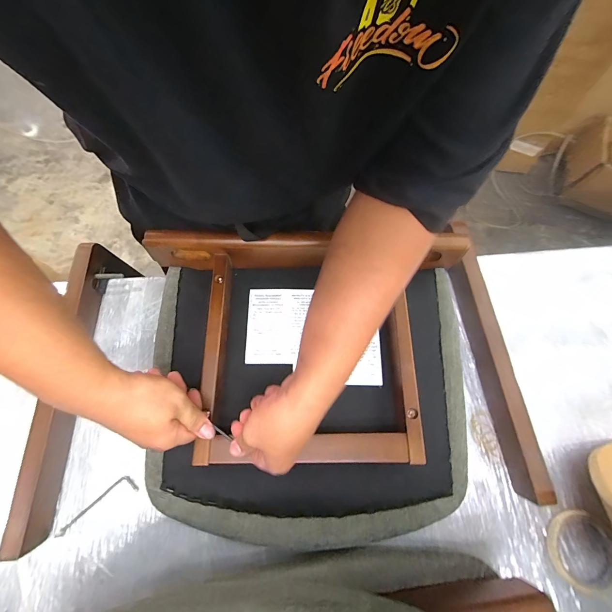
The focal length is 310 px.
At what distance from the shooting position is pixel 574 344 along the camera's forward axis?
736 millimetres

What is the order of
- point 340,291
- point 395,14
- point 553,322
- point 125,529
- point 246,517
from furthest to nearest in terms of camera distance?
point 553,322
point 125,529
point 246,517
point 340,291
point 395,14

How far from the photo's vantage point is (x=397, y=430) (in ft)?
1.329

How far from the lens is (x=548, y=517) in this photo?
1.425 ft

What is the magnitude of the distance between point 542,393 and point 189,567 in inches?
27.85

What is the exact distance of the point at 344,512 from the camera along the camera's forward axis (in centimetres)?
40.0

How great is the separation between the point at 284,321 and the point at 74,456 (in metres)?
0.364

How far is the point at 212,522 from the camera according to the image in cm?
39.7

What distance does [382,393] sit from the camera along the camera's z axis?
445 millimetres

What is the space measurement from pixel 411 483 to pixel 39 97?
0.539 meters

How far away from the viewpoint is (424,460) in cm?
38.1

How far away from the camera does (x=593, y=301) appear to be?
81.8 centimetres

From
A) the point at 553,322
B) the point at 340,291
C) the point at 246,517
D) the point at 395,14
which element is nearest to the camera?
the point at 395,14

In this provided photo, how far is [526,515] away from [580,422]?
0.591 feet

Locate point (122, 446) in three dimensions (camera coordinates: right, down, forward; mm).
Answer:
(-276, 210, 463)

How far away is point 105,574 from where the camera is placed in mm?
414

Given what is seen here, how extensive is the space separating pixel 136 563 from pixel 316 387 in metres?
0.387

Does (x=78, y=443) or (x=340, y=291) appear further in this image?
(x=78, y=443)

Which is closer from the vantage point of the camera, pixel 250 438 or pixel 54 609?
pixel 250 438

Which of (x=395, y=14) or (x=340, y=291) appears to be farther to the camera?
(x=340, y=291)

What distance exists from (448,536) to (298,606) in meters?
0.313

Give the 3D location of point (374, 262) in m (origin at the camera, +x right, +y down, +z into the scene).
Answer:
(0.063, -0.040, 0.285)

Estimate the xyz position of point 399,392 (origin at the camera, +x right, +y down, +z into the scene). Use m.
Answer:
(0.129, 0.120, 0.426)
